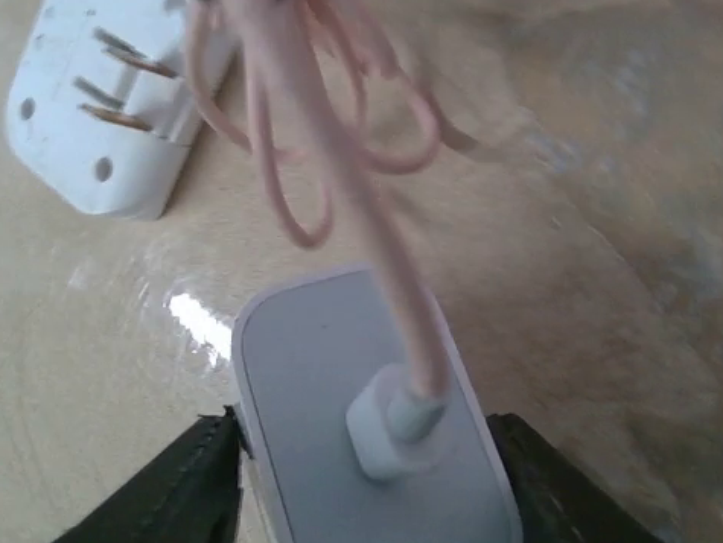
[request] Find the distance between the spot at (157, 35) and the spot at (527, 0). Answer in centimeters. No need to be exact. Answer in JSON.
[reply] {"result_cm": 8}
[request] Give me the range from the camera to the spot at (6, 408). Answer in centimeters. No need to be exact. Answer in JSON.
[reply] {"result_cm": 18}
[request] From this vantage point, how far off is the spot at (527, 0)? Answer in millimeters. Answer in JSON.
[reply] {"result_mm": 106}
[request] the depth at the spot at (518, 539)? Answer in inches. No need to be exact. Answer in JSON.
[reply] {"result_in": 3}
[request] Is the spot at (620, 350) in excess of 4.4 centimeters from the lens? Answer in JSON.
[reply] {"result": true}
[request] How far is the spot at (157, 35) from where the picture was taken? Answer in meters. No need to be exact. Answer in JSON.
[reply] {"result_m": 0.13}
